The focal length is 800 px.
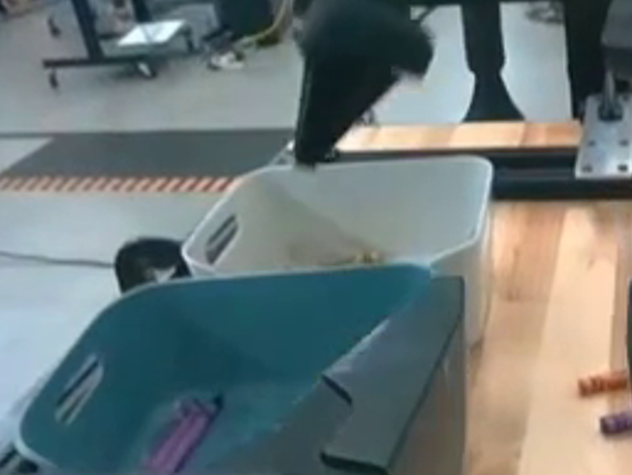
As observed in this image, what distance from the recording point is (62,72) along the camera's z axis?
15.021 feet

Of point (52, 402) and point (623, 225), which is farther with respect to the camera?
point (623, 225)

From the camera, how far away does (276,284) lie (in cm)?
49.0

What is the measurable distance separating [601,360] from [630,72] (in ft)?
0.808

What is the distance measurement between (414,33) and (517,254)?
272 millimetres

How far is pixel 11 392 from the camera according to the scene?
213.1 cm

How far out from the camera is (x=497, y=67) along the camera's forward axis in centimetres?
276.7

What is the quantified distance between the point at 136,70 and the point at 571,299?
4.128m

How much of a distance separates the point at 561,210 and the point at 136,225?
7.530ft

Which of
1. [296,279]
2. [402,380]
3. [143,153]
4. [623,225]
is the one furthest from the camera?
[143,153]

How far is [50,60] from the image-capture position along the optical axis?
4689 millimetres

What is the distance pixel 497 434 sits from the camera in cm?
44.5

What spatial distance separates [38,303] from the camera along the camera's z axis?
248.2 centimetres

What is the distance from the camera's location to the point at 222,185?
9.661ft

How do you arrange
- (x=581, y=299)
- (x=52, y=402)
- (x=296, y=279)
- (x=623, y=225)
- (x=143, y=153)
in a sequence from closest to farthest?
(x=52, y=402)
(x=296, y=279)
(x=581, y=299)
(x=623, y=225)
(x=143, y=153)

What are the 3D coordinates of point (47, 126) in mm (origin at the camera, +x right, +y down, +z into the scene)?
(-1170, -506, 3841)

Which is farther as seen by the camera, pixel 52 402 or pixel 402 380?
pixel 52 402

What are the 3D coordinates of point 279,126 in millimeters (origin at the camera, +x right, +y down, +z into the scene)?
(-136, -456, 3334)

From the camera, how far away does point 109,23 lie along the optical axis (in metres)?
4.722

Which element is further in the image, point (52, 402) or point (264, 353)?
point (264, 353)

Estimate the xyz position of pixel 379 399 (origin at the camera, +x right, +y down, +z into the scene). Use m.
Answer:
(0.006, 0.014, 0.072)

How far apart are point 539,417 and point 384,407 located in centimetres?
40.7

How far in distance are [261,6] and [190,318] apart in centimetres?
405.5
